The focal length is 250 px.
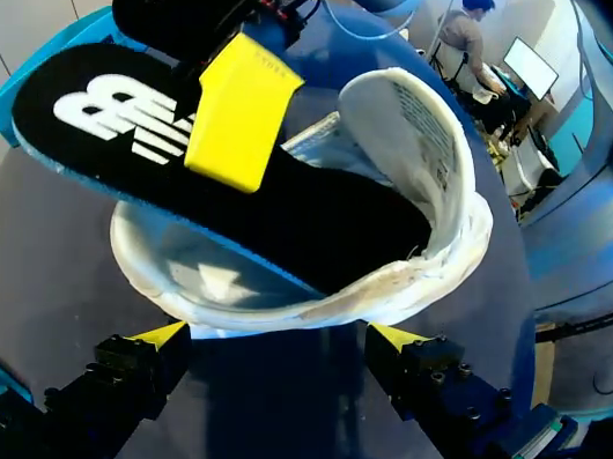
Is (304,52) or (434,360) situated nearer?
(434,360)

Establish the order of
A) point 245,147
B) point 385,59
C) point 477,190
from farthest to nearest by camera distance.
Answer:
point 385,59, point 477,190, point 245,147

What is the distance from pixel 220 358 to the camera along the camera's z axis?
0.159 meters

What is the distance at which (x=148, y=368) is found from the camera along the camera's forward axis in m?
0.056

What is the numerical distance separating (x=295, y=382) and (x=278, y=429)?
44mm

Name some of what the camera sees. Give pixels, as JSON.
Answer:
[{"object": "insole", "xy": [202, 182]}]

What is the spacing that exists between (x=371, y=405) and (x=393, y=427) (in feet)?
0.119

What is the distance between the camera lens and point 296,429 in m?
0.144

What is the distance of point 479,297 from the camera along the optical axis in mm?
210

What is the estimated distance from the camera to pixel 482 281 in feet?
0.716

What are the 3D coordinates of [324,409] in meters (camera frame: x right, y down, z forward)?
(0.018, 0.141, 0.154)

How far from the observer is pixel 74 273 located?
158 millimetres

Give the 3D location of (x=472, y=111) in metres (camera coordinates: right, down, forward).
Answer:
(1.419, -0.975, 1.523)

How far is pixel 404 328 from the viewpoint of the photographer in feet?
0.617

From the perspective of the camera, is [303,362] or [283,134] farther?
[283,134]

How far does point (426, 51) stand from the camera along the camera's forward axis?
4.513 feet

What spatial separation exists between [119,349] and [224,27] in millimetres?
143

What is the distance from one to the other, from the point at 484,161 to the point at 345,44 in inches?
13.67
